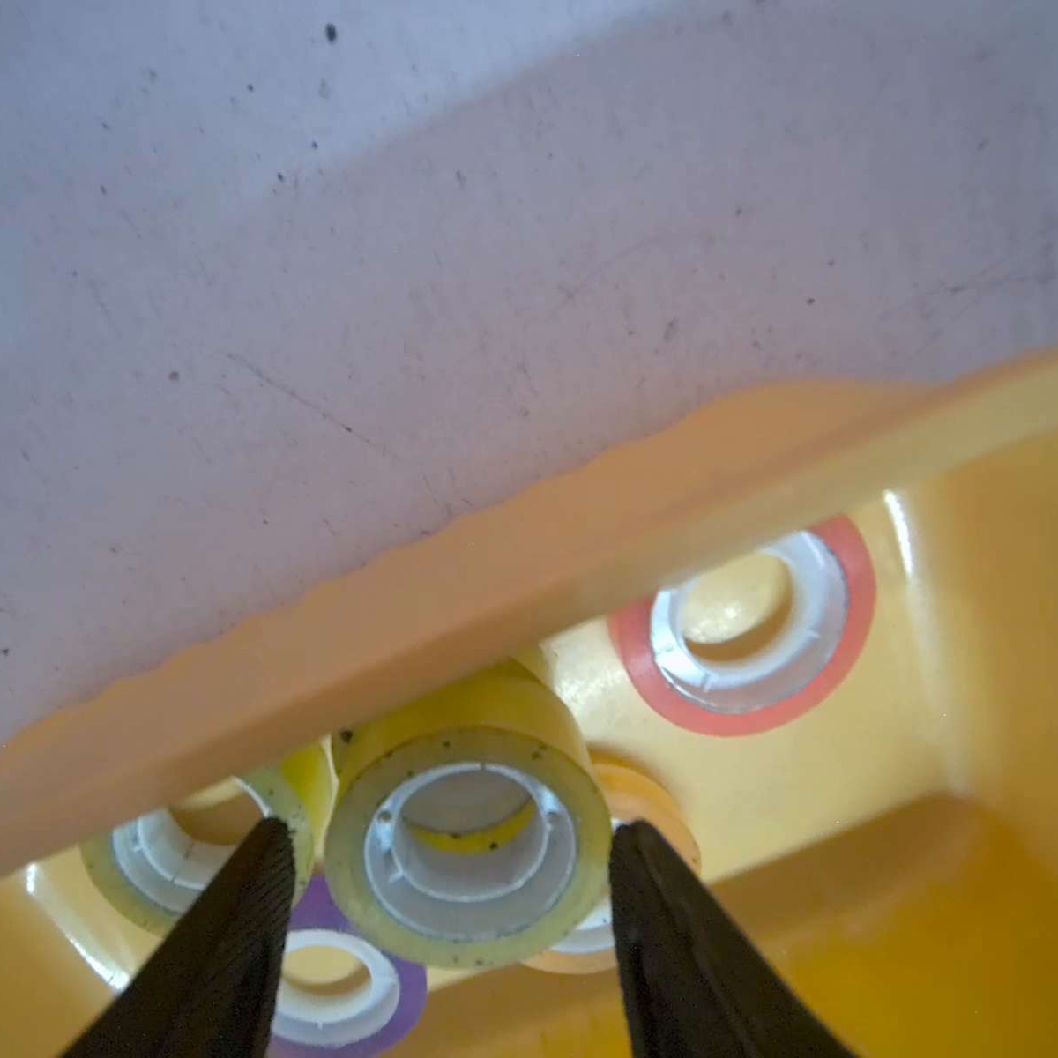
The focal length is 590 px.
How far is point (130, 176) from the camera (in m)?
0.100
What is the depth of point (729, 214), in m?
0.105
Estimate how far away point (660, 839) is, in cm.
8.7
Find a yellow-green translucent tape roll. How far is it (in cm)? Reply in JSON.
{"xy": [489, 736], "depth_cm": 10.0}
